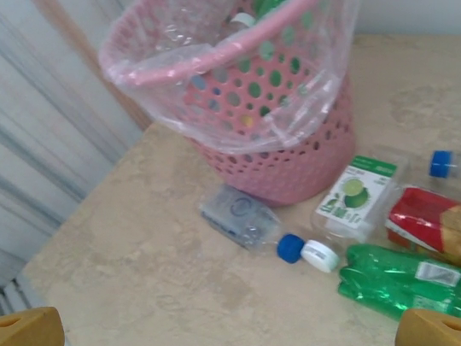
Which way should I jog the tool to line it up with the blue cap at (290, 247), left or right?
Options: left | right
right
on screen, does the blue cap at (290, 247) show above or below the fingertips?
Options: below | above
above
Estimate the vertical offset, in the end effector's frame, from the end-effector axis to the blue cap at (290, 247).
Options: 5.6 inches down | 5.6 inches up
5.6 inches down
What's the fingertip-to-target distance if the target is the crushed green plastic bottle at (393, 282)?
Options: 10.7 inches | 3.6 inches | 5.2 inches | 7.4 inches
10.7 inches
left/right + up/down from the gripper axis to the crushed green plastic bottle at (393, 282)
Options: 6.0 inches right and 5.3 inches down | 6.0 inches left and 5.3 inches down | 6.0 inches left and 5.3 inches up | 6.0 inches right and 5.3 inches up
6.0 inches right and 5.3 inches down
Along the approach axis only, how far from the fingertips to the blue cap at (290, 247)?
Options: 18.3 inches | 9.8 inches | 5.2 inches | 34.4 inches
9.8 inches
